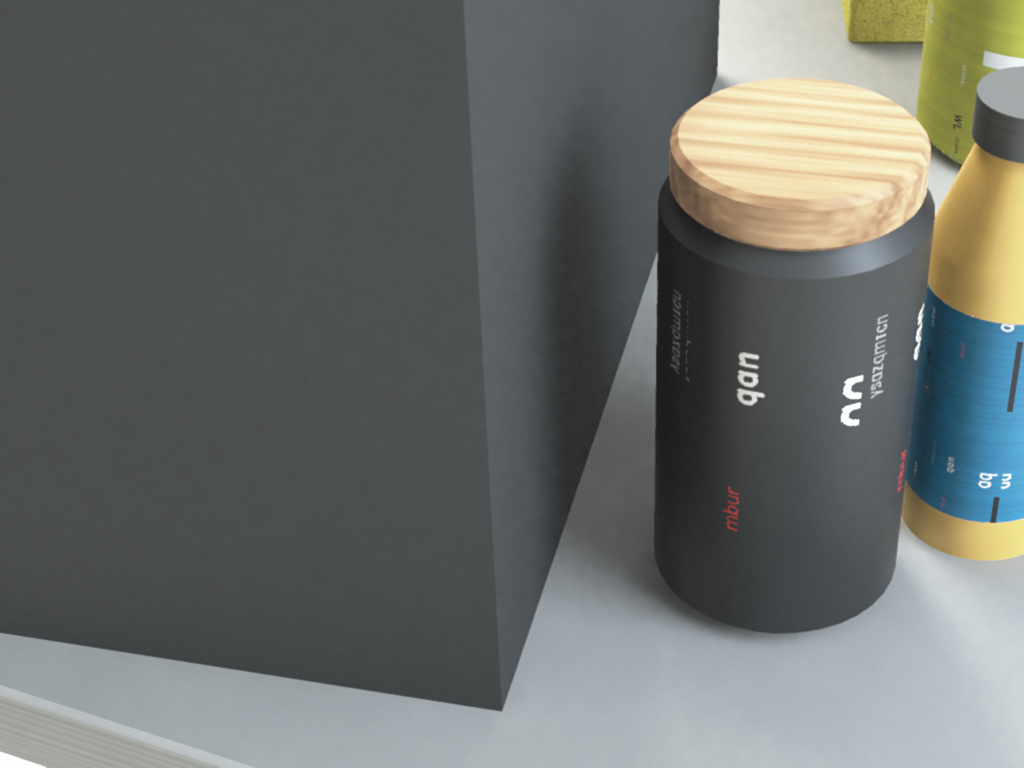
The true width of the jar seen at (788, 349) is 2.7 inches.
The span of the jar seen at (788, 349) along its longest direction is 6.1 inches.
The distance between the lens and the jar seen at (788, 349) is 19.3 inches.
